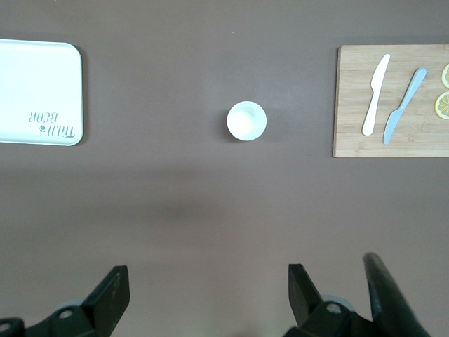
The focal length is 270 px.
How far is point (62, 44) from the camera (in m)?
0.582
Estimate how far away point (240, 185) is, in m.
0.629
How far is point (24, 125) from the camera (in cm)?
61.2
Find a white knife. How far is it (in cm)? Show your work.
Location: (379, 73)
Edges: (365, 135), (383, 55)
Apparent span = √((383 − 365)² + (135 − 55)²) = 82 px
Physical span ≈ 17.0 cm
Depth = focal length × physical span / apparent span = 270 × 17.0 / 82 = 56.0 cm
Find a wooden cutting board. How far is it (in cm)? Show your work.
Location: (421, 133)
Edges: (391, 45), (391, 156)
Apparent span = 156 − 45 = 111 px
Physical span ≈ 23.8 cm
Depth = focal length × physical span / apparent span = 270 × 23.8 / 111 = 57.9 cm
